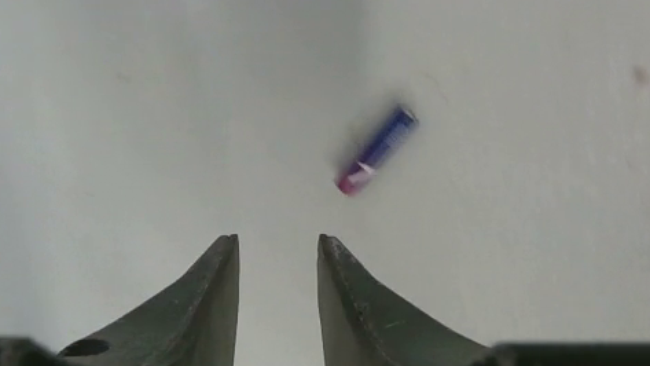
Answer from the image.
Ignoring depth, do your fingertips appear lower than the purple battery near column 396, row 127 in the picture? Yes.
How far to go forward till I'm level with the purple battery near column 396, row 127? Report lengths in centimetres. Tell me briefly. About 7.8 centimetres.
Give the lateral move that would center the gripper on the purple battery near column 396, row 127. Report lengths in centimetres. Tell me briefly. Maybe 4.8 centimetres right.
